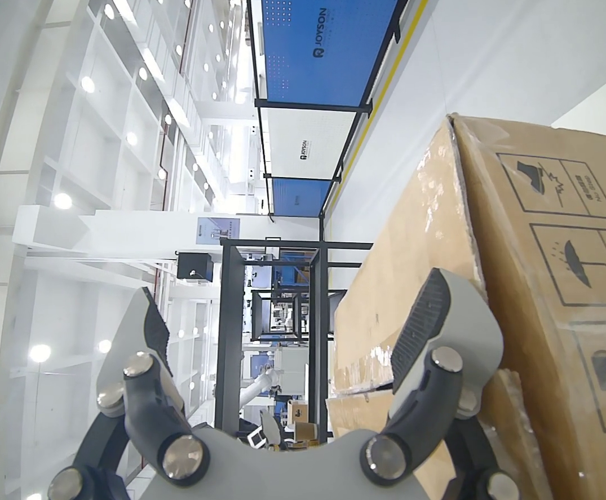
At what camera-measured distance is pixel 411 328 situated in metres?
0.097

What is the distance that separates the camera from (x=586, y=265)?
9.2 cm

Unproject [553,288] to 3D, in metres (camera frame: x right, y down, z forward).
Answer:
(0.083, 0.013, 0.087)

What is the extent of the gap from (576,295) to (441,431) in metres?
0.068

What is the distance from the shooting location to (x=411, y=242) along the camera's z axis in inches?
6.05

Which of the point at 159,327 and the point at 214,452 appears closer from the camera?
the point at 214,452

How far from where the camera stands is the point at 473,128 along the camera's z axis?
0.123 meters

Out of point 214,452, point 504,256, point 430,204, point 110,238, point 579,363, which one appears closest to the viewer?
point 214,452

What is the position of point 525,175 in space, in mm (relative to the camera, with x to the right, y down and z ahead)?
(92, -30, 111)

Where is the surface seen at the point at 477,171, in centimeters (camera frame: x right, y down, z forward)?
(7.2, -3.2, 11.2)

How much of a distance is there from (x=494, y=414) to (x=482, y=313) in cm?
3.8

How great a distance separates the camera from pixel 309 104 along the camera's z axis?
2459 mm

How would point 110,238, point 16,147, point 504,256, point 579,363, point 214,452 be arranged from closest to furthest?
point 214,452, point 579,363, point 504,256, point 16,147, point 110,238

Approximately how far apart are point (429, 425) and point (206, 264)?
13.221ft

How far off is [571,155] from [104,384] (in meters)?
0.206

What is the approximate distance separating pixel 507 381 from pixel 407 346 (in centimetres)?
3.3

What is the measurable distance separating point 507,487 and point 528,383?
3.6 centimetres

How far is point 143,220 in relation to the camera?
3641mm

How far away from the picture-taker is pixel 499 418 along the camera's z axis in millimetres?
86

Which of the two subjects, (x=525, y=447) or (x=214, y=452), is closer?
(x=214, y=452)

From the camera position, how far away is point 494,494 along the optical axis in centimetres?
6.0

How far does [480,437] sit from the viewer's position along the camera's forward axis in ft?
0.243

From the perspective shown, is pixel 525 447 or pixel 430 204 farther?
pixel 430 204
